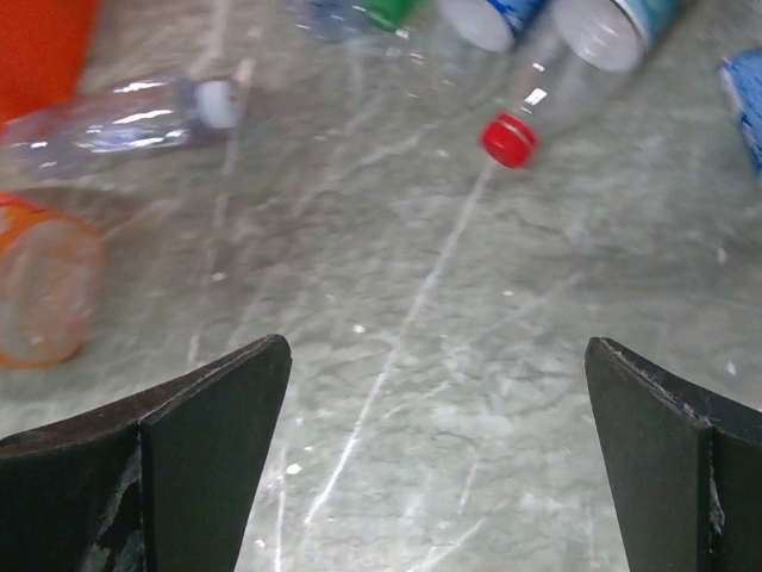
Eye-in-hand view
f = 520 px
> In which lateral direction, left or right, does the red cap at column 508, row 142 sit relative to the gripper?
right
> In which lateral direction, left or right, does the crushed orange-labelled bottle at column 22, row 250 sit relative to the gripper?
left
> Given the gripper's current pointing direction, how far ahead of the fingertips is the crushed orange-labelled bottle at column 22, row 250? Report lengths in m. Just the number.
0.134
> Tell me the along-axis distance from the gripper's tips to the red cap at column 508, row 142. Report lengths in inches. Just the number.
6.9
